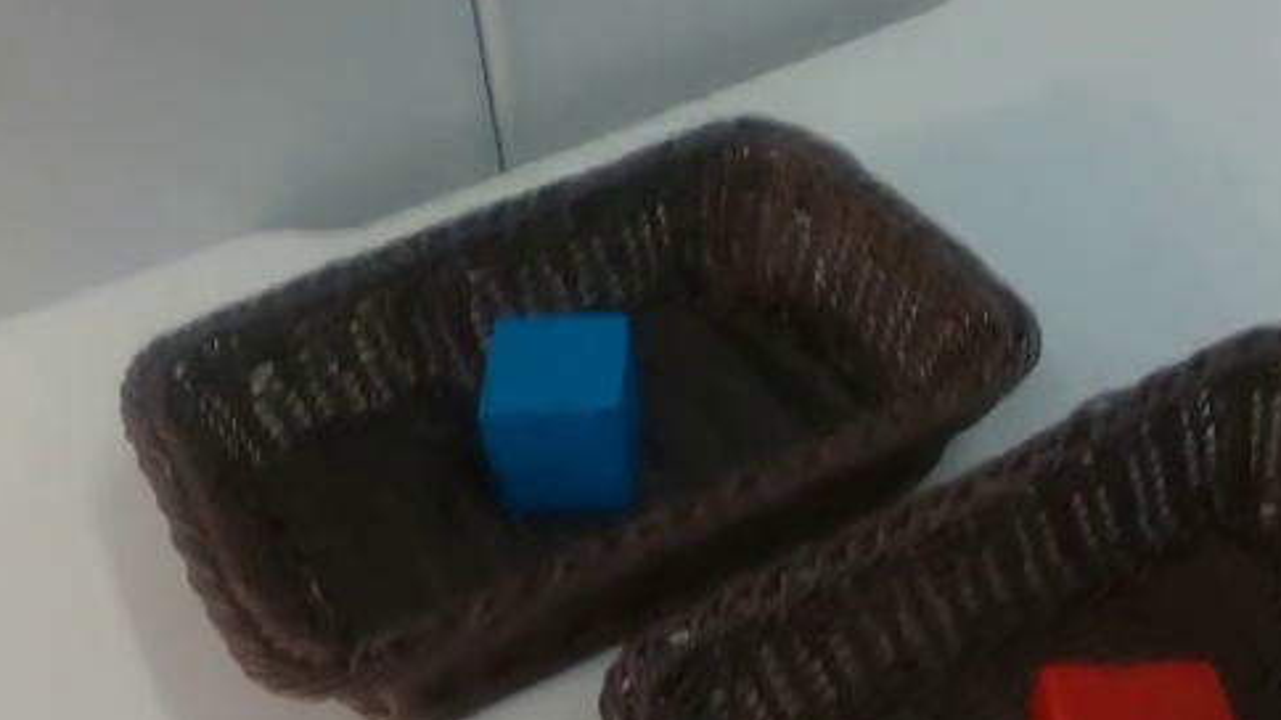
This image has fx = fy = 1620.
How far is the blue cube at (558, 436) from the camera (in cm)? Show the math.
Physical size ≈ 7.3 cm
Endpoints: (558, 313), (558, 517)
Size in the image = 517 − 313 = 204 px
Distance = focal length × physical size ÷ size in the image = 1620 × 7.3 ÷ 204 = 58.0 cm
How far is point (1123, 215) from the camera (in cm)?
71.9
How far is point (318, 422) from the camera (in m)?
0.625
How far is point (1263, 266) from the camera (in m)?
0.686
